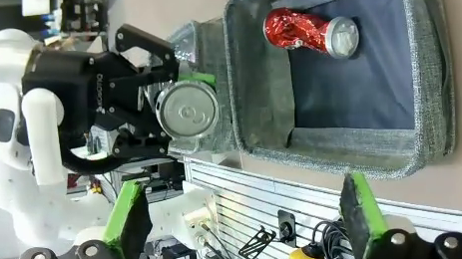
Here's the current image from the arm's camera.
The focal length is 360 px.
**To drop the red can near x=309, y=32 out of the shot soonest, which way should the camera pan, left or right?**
left

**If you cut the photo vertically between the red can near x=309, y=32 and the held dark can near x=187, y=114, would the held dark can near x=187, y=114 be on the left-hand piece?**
yes

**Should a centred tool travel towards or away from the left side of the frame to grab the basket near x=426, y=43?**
away from

